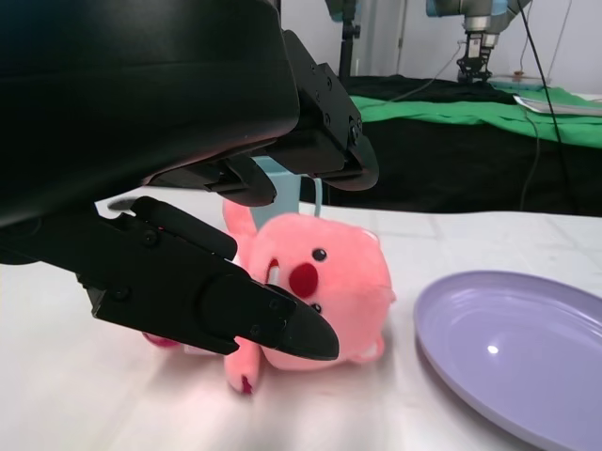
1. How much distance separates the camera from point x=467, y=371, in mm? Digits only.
290
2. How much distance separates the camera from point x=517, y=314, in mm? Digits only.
358
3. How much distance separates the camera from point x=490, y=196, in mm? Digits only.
869
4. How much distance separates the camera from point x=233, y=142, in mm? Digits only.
75
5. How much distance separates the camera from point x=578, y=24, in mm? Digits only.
1732
